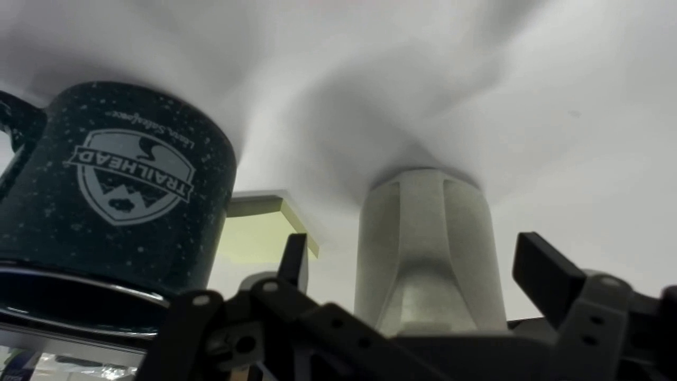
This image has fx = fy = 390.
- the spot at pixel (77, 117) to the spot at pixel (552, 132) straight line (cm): 21.0
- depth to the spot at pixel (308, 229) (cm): 29.0
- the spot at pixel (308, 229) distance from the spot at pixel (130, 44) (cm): 17.1
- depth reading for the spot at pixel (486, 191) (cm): 23.1
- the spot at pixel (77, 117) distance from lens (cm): 16.0
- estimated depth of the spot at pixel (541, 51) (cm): 14.6
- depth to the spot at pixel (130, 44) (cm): 15.5
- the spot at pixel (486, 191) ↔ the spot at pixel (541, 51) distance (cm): 10.1
